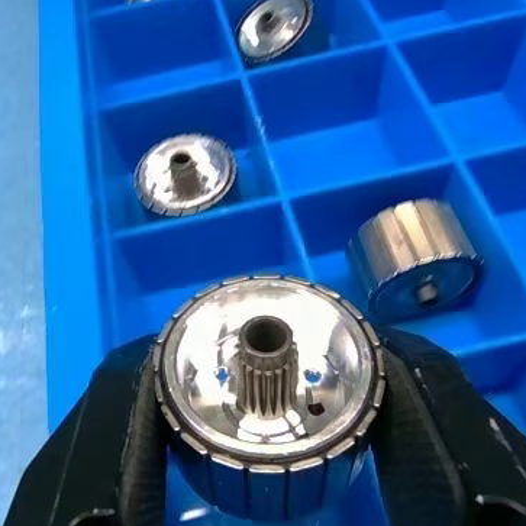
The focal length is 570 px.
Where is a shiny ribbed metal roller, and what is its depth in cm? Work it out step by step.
Location: (413, 257)
Edges: (361, 278), (467, 238)
Apparent size = sqrt((467 - 361)^2 + (278 - 238)^2) = 113 px
Physical size: about 2.9 cm
Distance from the camera = focal length * physical size / apparent size = 570 * 2.9 / 113 = 14.6 cm
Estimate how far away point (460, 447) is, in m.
0.07
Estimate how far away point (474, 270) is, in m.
0.15
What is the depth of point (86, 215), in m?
0.14
